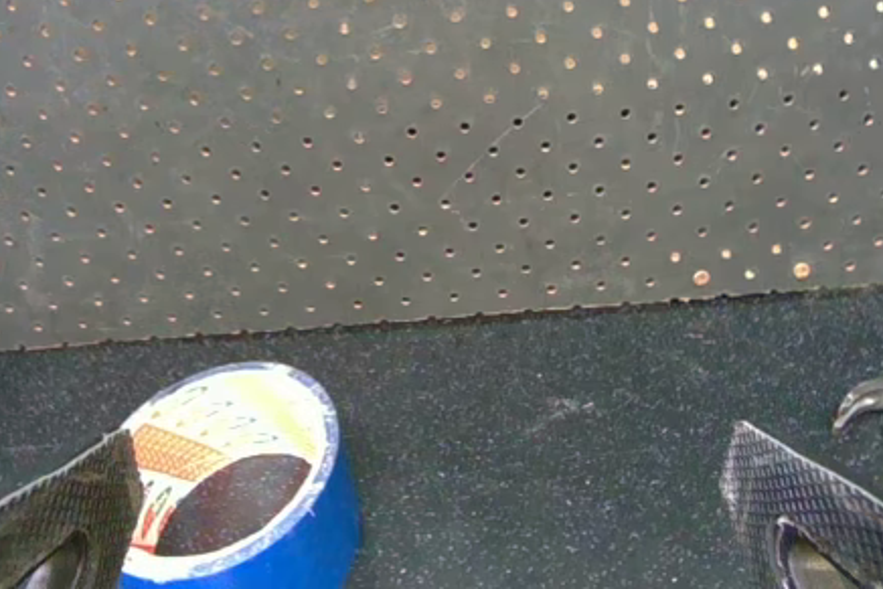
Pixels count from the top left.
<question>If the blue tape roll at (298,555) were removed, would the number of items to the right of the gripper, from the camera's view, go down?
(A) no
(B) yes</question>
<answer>(A) no</answer>
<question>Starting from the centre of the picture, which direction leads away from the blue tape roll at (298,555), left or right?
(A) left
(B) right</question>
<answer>(B) right</answer>
